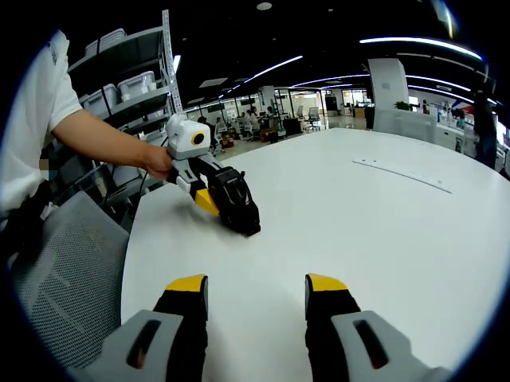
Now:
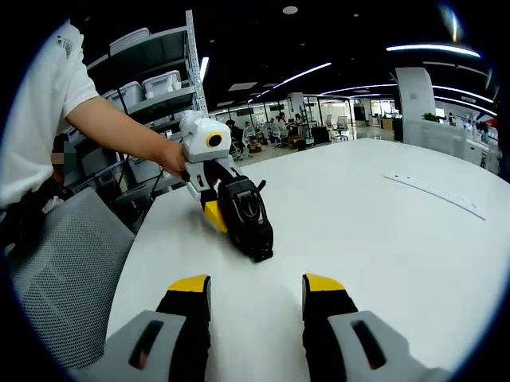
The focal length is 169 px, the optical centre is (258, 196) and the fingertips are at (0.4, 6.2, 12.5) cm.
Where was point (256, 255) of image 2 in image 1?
[247, 230]
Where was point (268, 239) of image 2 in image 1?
[255, 217]
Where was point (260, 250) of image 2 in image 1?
[251, 227]
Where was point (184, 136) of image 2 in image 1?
[170, 137]
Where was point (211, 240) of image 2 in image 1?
[204, 228]
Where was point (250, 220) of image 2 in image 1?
[239, 201]
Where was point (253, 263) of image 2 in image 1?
[245, 238]
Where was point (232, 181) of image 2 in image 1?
[219, 172]
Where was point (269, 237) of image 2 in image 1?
[256, 215]
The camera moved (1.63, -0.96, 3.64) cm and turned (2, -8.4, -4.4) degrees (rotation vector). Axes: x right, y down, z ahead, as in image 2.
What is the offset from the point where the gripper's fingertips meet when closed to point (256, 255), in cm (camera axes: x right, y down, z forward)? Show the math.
Match in image 1: (247, 230)
Lens distortion: too large to triangulate
Estimated depth ≈ 18.4 cm
Right of the camera ≈ -0.3 cm
Down from the camera ≈ 6.7 cm
From the fingertips = (right, down, depth) - fingertips = (-0.3, 6.7, 18.4) - (0.4, 6.2, 12.5) = (-0.7, 0.5, 5.9) cm
If I closed now, would that point be between the fingertips? no
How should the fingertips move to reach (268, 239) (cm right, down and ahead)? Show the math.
Match in image 1: (255, 217)
Lens distortion: too large to triangulate
Estimated depth ≈ 18.7 cm
Right of the camera ≈ 1.1 cm
Down from the camera ≈ 5.0 cm
From the fingertips = (right, down, depth) - fingertips = (1.1, 5.0, 18.7) - (0.4, 6.2, 12.5) = (0.7, -1.2, 6.2) cm
If I closed now, would that point be between the fingertips? no
